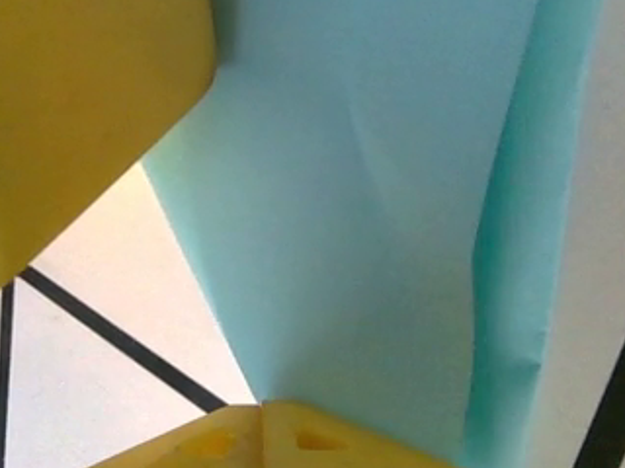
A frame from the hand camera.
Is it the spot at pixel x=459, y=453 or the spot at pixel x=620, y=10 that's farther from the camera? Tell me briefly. the spot at pixel x=459, y=453
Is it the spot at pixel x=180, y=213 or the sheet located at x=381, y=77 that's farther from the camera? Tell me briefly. the spot at pixel x=180, y=213
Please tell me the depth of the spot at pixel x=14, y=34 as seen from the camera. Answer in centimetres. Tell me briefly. About 6.7 cm.
